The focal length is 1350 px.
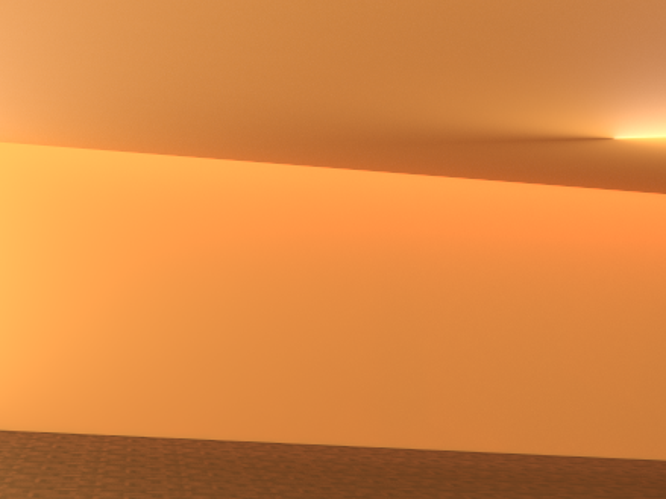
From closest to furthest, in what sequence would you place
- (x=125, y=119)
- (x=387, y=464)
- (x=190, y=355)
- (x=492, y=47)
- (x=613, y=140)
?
(x=492, y=47) → (x=613, y=140) → (x=125, y=119) → (x=387, y=464) → (x=190, y=355)

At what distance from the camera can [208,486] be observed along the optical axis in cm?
651

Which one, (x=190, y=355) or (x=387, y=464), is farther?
(x=190, y=355)

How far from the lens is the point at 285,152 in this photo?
7.31 meters

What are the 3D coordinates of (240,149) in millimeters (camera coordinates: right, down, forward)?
(-499, -538, 7303)

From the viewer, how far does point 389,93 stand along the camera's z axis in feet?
15.9

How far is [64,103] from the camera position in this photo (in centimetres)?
580

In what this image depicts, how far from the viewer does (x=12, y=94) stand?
5.60 meters

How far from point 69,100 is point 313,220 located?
3.01 metres

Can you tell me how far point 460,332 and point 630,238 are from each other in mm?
1292

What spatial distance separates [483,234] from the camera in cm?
865

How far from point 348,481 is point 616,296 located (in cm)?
270

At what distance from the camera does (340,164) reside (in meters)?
7.82

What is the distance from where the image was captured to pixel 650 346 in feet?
28.9

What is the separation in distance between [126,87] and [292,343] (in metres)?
3.57

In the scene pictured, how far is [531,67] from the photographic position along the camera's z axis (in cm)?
411

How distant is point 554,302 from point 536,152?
2.42m

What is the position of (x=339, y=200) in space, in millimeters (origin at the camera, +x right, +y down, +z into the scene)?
(39, -304, 8525)

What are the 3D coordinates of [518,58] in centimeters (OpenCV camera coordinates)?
(54, -56, 397)

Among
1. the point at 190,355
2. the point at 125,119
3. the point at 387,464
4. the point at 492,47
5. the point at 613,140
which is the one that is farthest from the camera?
the point at 190,355

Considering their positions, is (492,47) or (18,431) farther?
(18,431)

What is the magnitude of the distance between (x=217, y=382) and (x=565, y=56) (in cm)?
492

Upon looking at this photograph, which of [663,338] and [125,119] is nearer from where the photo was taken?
[125,119]
